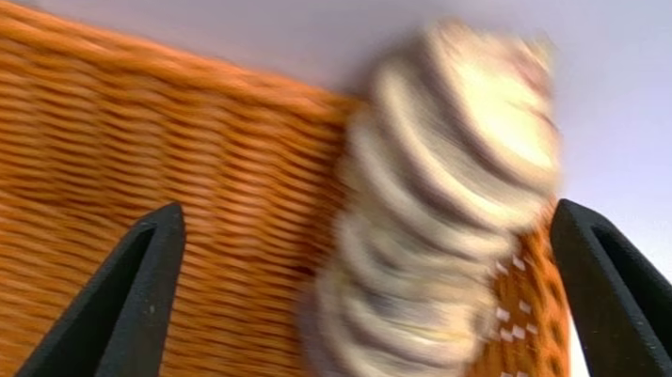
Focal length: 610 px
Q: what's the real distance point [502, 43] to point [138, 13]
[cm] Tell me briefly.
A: Point [502, 43] and point [138, 13] are 12 centimetres apart.
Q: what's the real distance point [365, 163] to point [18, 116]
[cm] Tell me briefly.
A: Point [365, 163] and point [18, 116] are 14 centimetres apart.
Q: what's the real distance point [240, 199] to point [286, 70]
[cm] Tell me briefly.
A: Point [240, 199] and point [286, 70] are 6 centimetres apart.
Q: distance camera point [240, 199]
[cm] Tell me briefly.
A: The camera sees point [240, 199] at a depth of 26 centimetres.
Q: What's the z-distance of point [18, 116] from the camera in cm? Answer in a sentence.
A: The distance between the camera and point [18, 116] comes out to 23 centimetres.
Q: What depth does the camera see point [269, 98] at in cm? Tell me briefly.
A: Looking through the camera, point [269, 98] is about 22 centimetres away.
